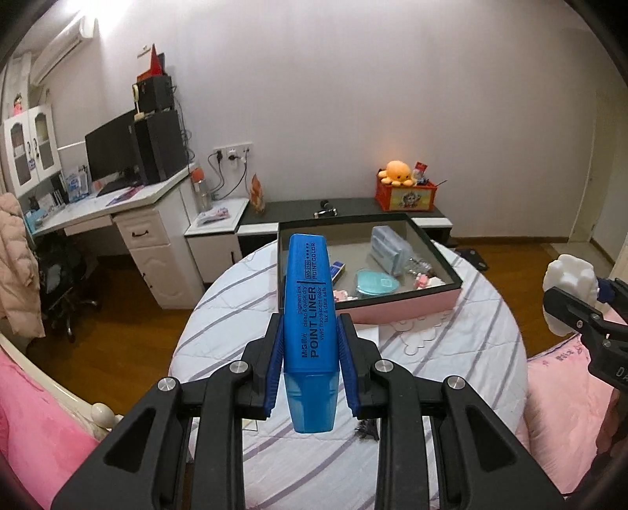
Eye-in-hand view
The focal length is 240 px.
(1) Who's farther from the camera here, the blue highlighter @ [310, 337] or the box @ [347, 234]?
Solution: The box
(2) Determine the physical width of the blue highlighter @ [310, 337].
Solution: Roughly 23 millimeters
(3) What's the as-the-crow-flies distance from the blue highlighter @ [310, 337] to the box @ [347, 234]?
Solution: Roughly 425 millimeters
